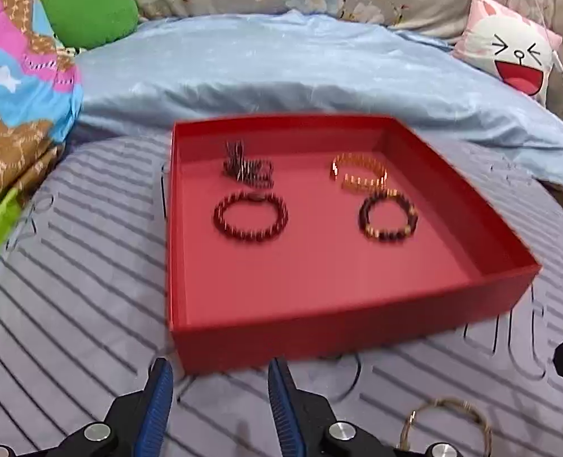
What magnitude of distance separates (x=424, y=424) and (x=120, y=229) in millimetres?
264

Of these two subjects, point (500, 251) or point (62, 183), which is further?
point (62, 183)

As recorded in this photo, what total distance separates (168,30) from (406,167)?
0.904m

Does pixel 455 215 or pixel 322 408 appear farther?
pixel 455 215

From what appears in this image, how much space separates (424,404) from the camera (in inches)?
6.74

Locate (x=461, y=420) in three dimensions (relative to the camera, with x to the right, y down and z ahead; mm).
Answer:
(113, 106, 163)

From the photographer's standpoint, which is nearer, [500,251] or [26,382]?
[26,382]

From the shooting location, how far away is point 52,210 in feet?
0.929

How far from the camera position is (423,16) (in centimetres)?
108.1

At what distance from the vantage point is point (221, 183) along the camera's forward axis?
321mm

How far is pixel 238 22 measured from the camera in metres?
0.976

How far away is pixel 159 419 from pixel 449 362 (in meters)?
0.183

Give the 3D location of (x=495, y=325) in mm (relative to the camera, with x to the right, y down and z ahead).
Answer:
(163, 64, 216)

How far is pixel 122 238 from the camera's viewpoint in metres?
0.257

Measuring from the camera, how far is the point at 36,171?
340mm

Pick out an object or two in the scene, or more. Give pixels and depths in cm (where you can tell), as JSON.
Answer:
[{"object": "light blue quilt", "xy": [303, 62], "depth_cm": 60.0}, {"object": "red tray", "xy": [331, 327], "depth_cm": 16.5}, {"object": "pink cat cushion", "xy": [512, 51]}, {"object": "thin gold bangle", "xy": [447, 431]}]

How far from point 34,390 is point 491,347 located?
30.0 cm

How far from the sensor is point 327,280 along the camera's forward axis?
23.7 cm
